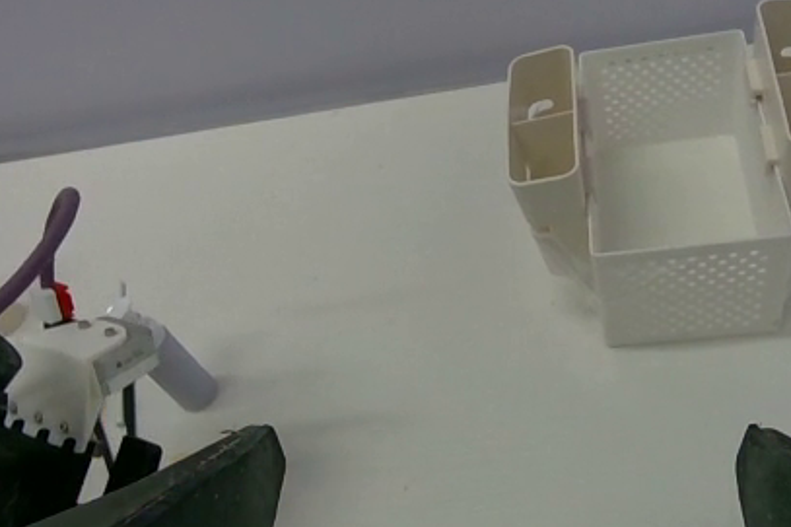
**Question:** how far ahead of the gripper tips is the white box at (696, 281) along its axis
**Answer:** 250 millimeters.

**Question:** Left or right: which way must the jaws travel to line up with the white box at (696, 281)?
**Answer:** Right.

